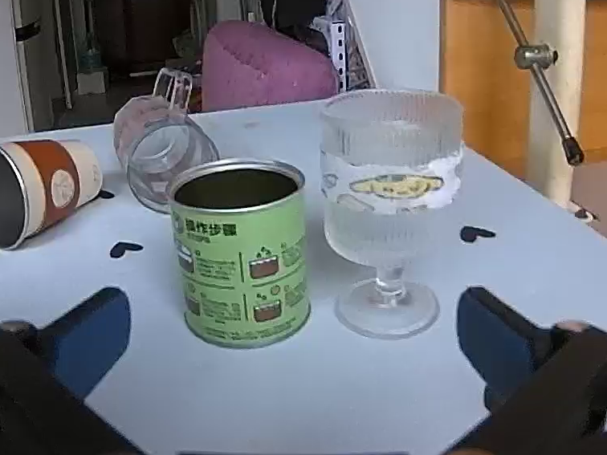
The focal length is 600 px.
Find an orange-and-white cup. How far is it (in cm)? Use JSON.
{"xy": [30, 181], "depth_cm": 41.1}
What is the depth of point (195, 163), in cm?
50.2
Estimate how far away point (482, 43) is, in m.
0.641
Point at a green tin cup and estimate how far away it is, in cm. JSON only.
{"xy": [242, 253], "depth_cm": 29.5}
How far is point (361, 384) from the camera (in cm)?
28.0
